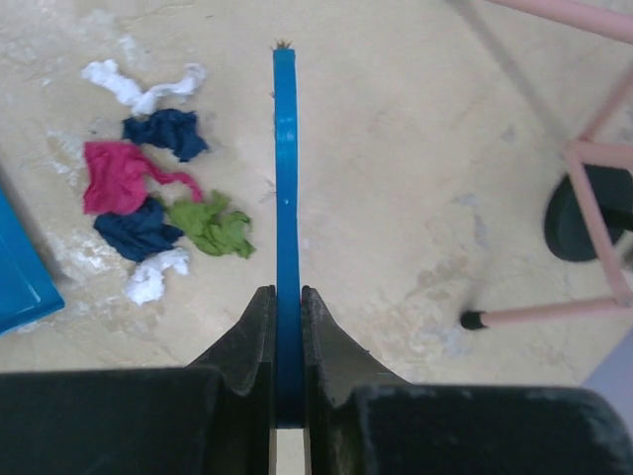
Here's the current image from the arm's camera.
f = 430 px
> How far away does the point at (x=344, y=284) sit from the point where this was shot?
a. 38.9 cm b. 69.6 cm c. 21.8 cm
a
> Need depth of the point at (x=430, y=261) from the camera.
a. 81.6 cm b. 41.5 cm
b
> How far is the point at (x=256, y=272) from me, looking through this camera?
a. 128.6 cm b. 67.7 cm c. 18.8 cm d. 35.7 cm
d
> Judging from the image, how far is the point at (x=18, y=79) from the point at (x=55, y=383)?
a. 14.6 cm b. 7.0 cm c. 30.7 cm
c
> Between the point at (x=55, y=383) and the point at (x=18, y=79), what's closest to the camera?
a. the point at (x=18, y=79) b. the point at (x=55, y=383)
b
